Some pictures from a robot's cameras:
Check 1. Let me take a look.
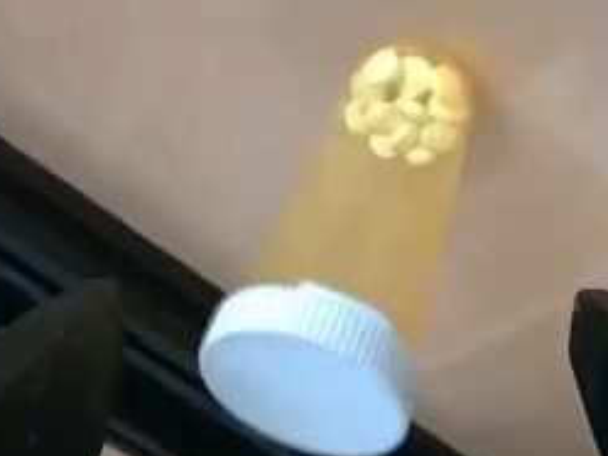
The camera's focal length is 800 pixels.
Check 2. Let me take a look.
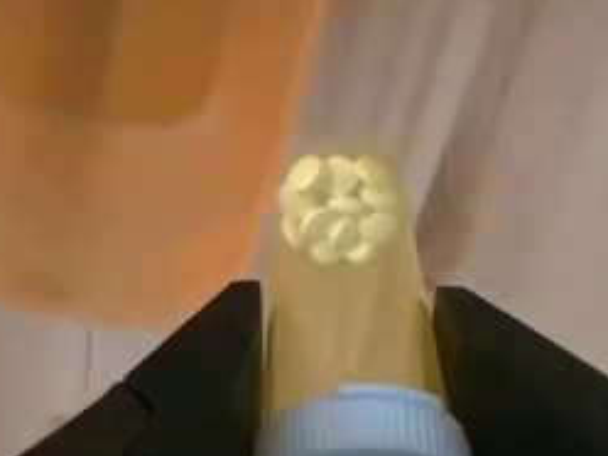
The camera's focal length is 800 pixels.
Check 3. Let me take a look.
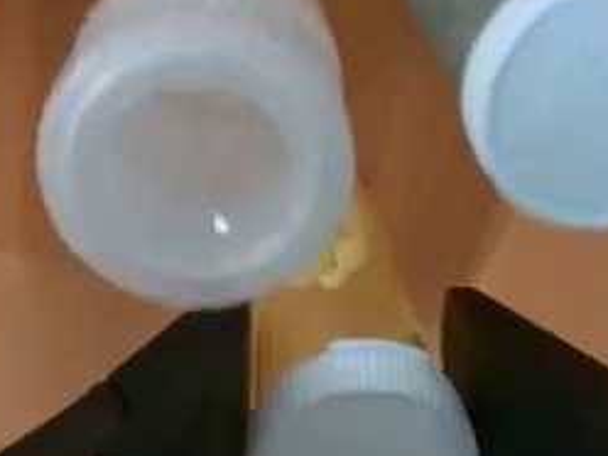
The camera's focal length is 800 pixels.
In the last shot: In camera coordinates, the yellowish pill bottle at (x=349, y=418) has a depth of 0.085 m.
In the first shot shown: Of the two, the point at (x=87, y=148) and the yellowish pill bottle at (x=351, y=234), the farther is the point at (x=87, y=148).
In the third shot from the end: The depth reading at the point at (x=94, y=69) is 0.163 m.
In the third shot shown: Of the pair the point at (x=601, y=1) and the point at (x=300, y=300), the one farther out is the point at (x=300, y=300).
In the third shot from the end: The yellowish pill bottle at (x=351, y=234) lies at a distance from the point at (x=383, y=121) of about 0.029 m.
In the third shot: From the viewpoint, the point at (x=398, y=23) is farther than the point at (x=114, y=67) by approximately 0.061 m.
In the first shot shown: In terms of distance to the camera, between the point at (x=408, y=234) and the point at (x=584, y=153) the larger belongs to the point at (x=584, y=153).
